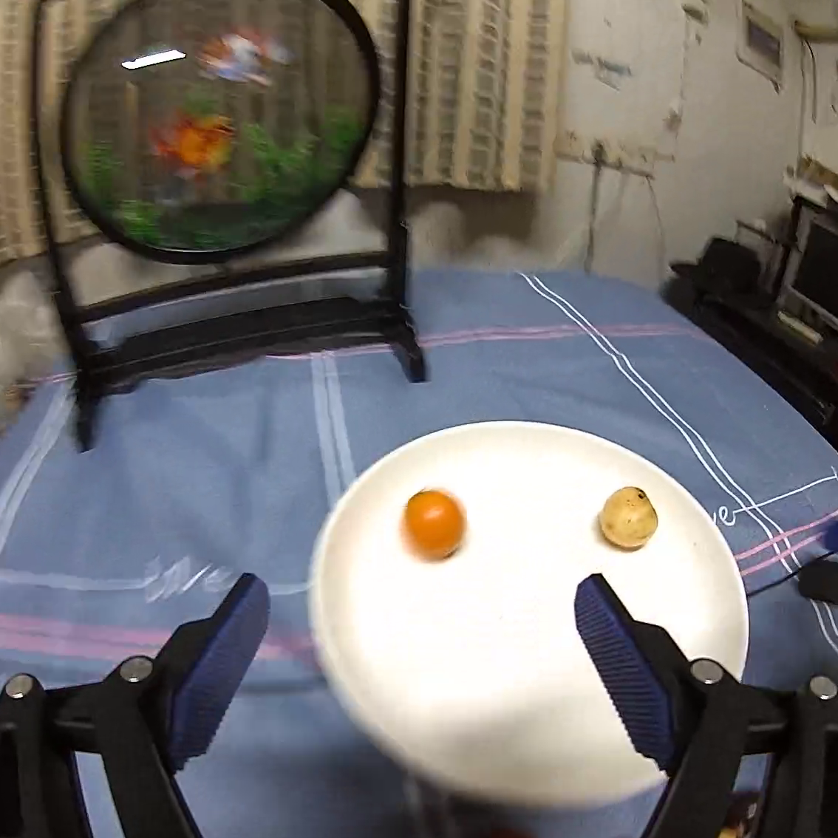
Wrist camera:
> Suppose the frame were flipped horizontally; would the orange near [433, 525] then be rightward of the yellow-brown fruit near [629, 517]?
yes
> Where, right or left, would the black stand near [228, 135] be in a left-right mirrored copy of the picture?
right
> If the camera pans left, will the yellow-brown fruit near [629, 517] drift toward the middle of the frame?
no
